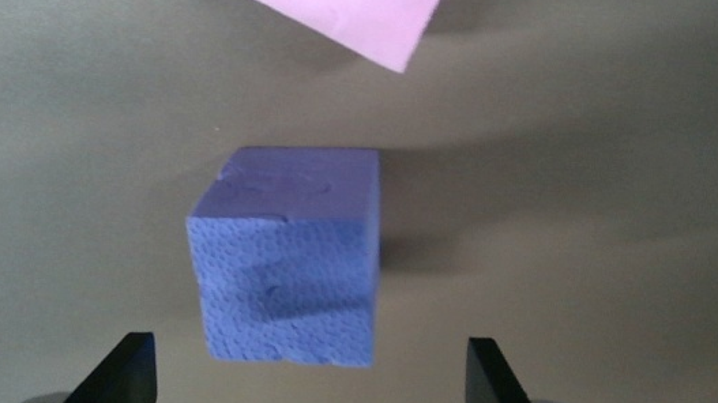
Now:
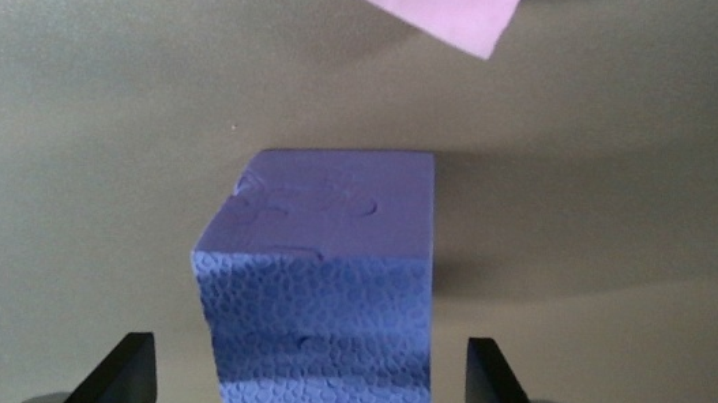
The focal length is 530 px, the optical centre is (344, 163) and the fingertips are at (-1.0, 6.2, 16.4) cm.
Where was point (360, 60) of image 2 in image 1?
[319, 75]
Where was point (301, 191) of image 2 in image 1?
[272, 176]
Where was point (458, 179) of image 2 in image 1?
[398, 171]
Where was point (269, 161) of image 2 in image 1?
[246, 155]
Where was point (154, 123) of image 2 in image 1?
[151, 125]
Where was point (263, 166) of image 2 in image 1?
[241, 159]
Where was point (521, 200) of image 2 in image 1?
[451, 188]
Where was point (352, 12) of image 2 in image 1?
[311, 39]
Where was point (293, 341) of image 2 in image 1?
[264, 290]
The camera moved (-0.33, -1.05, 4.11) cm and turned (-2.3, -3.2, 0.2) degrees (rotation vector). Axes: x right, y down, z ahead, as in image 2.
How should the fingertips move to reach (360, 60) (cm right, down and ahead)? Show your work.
Match in image 1: (319, 75)
Lens distortion: small
Without the rotation = (319, 75) rotated by (2.3, 3.2, -0.2) degrees = (348, 53)
Disparity in x = 348 - 360 = -12 px
Pixels from centre = 348 - 344 = 4 px
Depth = (focal length × move right - pixels from centre × move ahead) / disparity = (530 × (-0.33) - 4 × 4.11) / (-12) = (-174.9 - 16.44) / (-12) = -191.34 / (-12) = 15.9 cm
Right of the camera = (x - centre x) × depth / focal length = (360 - 344) × 15.9 / 530 = 0.5 cm
Down from the camera = (y - centre y) × depth / focal length = (60 - 163) × 15.9 / 530 = -3.1 cm
From the fingertips = (right, down, depth) - fingertips = (0.5, -3.1, 15.9) - (-1.0, 6.2, 16.4) = (1.5, -9.3, -0.5) cm
Between the fingers? no
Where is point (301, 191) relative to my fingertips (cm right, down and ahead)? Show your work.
Match in image 1: (272, 176)
Lens distortion: small
Without the rotation = (272, 176) rotated by (2.3, 3.2, -0.2) degrees = (302, 155)
Disparity in y = 155 - 191 = -36 px
Pixels from centre = 155 - 163 = -8 px
Depth = (focal length × move down - pixels from centre × move ahead) / disparity = (530 × (-1.05) - (-8) × 4.11) / (-36) = (-556.5 - (-32.88)) / (-36) = -523.62 / (-36) = 14.5 cm
Right of the camera = (x - centre x) × depth / focal length = (301 - 344) × 14.5 / 530 = -1.2 cm
Down from the camera = (y - centre y) × depth / focal length = (191 - 163) × 14.5 / 530 = 0.8 cm
From the fingertips = (right, down, depth) - fingertips = (-1.2, 0.8, 14.5) - (-1.0, 6.2, 16.4) = (-0.2, -5.4, -1.9) cm
Between the fingers? no
